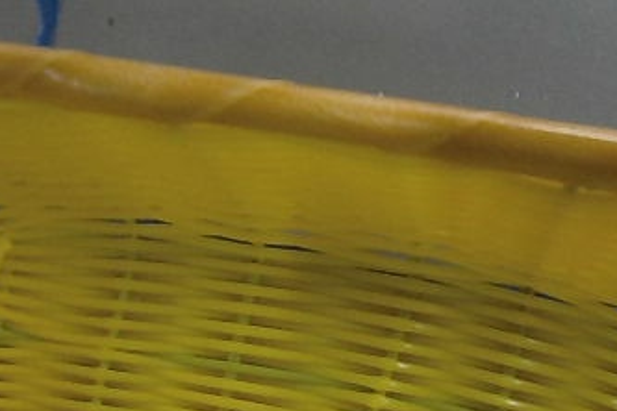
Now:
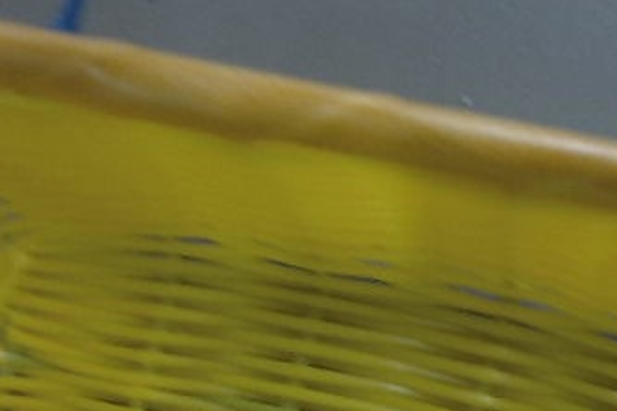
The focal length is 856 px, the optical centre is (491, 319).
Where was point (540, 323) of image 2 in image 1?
[444, 277]
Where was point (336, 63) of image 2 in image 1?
[267, 68]
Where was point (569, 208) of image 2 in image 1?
[436, 163]
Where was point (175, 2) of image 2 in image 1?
[129, 23]
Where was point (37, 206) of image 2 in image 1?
[14, 195]
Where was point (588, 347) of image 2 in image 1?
[486, 296]
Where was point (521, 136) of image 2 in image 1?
[390, 105]
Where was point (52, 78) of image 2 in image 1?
[17, 78]
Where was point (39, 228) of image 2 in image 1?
[17, 216]
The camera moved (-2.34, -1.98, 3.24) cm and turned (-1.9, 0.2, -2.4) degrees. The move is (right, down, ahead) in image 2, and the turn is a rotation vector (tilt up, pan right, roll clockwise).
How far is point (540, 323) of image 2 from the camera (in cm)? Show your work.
Same point in image 1: (444, 277)
Lens distortion: small
With the camera's turn undone = (444, 277) rotated by (1.9, -0.2, 2.4) degrees = (443, 246)
Disparity in x = 443 - 540 = -97 px
Pixels from centre = 443 - 491 = -48 px
Depth = (focal length * move right - pixels from centre * move ahead) / disparity = (856 * (-2.34) - (-48) * 3.24) / (-97) = (-2003.04 - (-155.52)) / (-97) = -1847.52 / (-97) = 19.0 cm
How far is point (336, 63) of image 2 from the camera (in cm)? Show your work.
Same point in image 1: (267, 68)
Lens distortion: small
With the camera's turn undone = (267, 68) rotated by (1.9, -0.2, 2.4) degrees = (273, 27)
Disparity in x = 273 - 336 = -63 px
Pixels from centre = 273 - 491 = -218 px
Depth = (focal length * move right - pixels from centre * move ahead) / disparity = (856 * (-2.34) - (-218) * 3.24) / (-63) = (-2003.04 - (-706.32)) / (-63) = -1296.72 / (-63) = 20.6 cm
